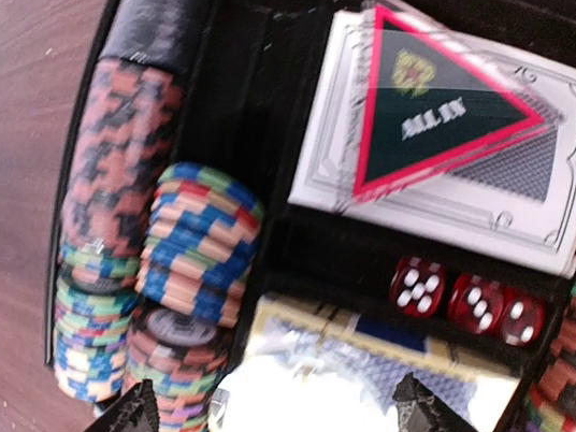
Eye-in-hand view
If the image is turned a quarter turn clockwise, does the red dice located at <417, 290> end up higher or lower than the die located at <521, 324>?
higher

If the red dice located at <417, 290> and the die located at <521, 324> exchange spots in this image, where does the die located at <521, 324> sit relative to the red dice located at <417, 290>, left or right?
left

